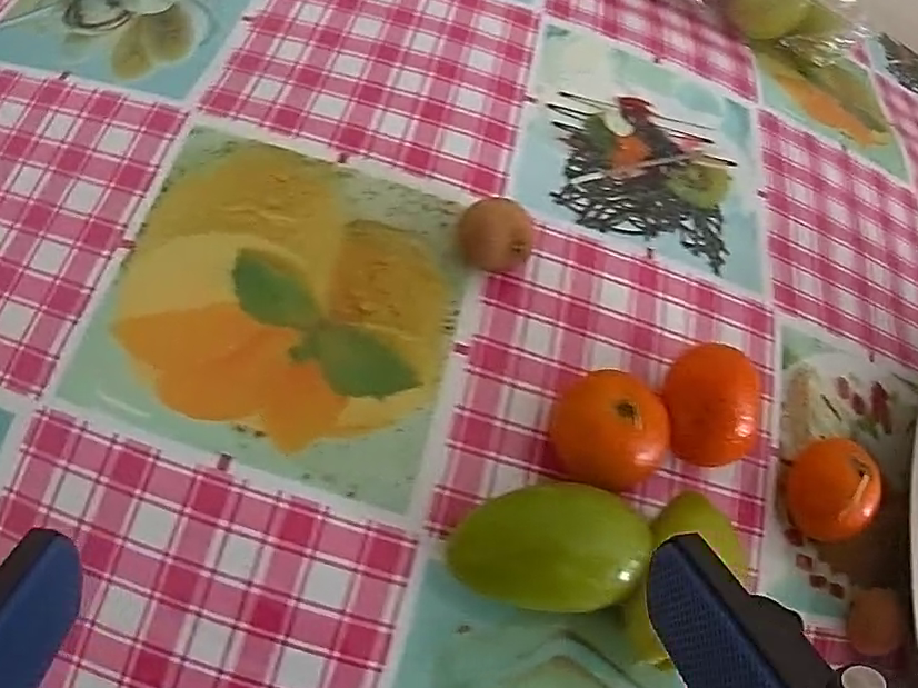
> For grasp planning: is the width of the small brown fruit at column 491, row 230 less than 5cm? Return a boolean.
true
> Does the green mango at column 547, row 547 need to move down or up in the image so that it reaches the small brown fruit at column 491, row 230?
up
